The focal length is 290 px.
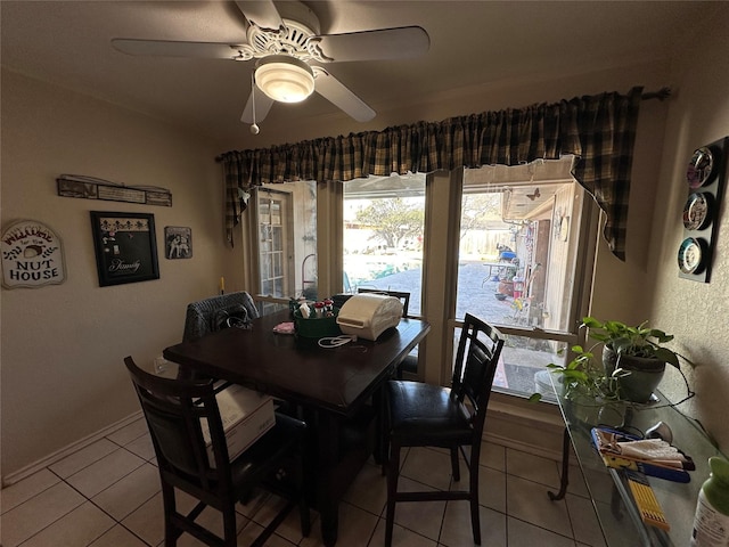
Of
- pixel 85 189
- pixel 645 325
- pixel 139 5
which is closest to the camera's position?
pixel 139 5

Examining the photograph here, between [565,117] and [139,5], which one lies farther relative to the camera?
[565,117]

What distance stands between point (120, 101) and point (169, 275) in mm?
1341

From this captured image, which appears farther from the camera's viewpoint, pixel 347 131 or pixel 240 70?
pixel 347 131

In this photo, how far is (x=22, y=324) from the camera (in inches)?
70.1

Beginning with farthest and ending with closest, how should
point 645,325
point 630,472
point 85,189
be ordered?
point 85,189 > point 645,325 > point 630,472

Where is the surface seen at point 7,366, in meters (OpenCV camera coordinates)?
(-2.13, 0.55, 1.74)

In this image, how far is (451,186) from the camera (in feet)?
6.92

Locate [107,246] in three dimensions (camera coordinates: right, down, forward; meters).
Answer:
(-1.87, -0.20, 2.13)

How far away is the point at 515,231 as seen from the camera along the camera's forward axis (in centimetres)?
206

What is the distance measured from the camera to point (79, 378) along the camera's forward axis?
2047 millimetres

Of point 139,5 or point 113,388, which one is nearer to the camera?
point 139,5

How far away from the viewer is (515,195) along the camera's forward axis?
80.3 inches

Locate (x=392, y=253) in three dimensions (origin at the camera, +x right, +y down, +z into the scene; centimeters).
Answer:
(23, -17, 245)

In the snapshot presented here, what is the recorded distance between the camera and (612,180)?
1.59m

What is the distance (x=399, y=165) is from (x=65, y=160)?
2210 mm

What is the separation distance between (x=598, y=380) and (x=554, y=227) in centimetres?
103

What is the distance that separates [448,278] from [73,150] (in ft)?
8.89

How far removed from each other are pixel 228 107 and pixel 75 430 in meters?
2.56

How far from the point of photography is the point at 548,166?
192 cm

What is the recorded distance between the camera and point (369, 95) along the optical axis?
6.74 feet

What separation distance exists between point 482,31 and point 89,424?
137 inches

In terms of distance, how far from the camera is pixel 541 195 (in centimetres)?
198
